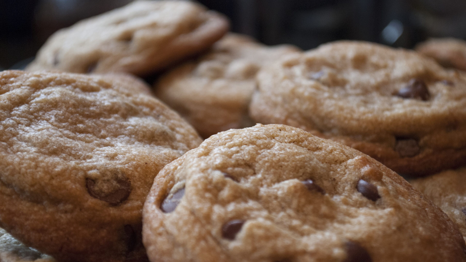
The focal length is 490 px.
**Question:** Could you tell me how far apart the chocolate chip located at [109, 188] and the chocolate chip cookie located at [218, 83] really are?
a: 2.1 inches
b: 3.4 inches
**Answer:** b

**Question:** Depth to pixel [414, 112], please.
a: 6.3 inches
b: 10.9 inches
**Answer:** a

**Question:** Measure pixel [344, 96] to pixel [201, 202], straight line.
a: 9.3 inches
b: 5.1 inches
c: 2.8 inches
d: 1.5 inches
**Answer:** c

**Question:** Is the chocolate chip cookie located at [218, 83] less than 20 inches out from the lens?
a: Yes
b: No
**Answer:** a

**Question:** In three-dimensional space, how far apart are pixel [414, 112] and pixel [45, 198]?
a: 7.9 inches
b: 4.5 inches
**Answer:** b

